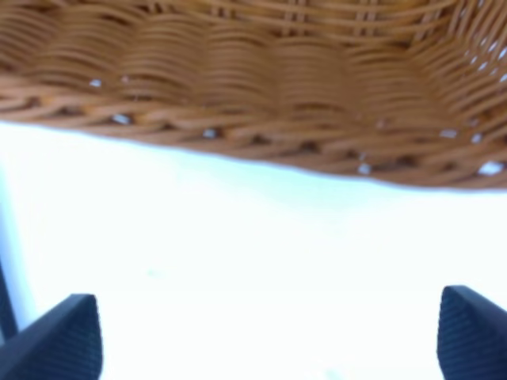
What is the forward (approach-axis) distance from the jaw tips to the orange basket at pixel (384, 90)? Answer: The orange basket at pixel (384, 90) is 8.2 cm ahead.
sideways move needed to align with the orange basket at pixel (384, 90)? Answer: 4.5 cm right or so.
